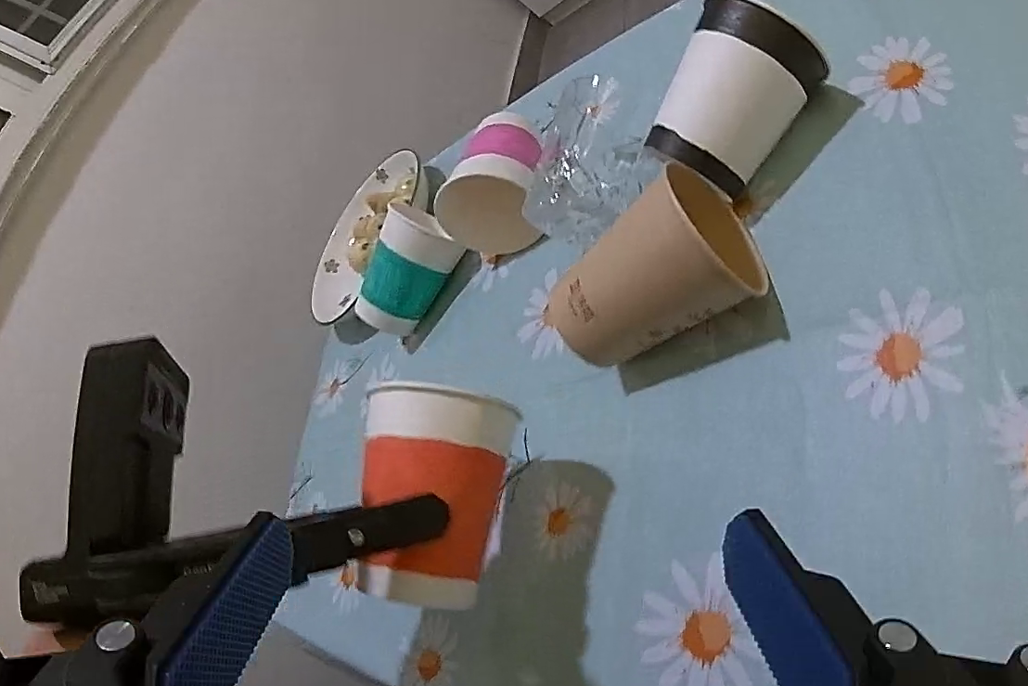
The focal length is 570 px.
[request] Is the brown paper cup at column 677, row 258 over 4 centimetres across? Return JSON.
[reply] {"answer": true}
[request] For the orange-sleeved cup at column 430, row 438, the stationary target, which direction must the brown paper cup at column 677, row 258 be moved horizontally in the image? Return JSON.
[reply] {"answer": "left"}
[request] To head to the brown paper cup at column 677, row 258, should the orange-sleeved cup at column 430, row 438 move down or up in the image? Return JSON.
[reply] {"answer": "up"}
